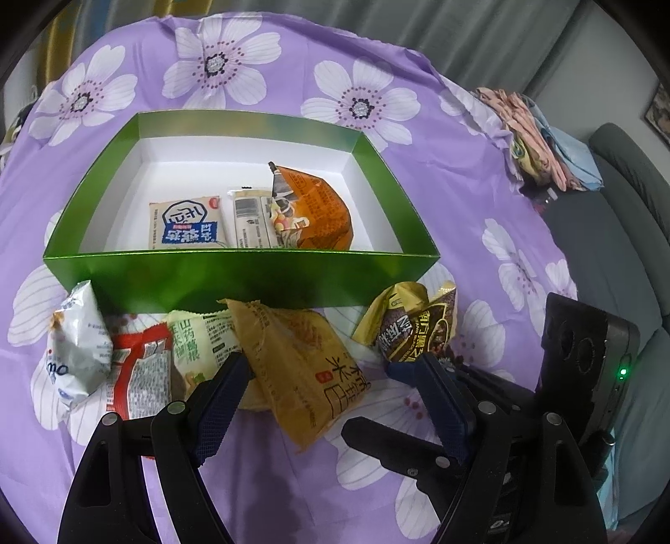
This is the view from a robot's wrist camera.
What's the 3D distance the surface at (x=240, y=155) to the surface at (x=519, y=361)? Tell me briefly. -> Estimated: 42.3 centimeters.
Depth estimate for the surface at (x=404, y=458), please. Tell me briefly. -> Maybe 9.1 centimeters.
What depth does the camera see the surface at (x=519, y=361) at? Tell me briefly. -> Estimated at 25.1 centimeters.
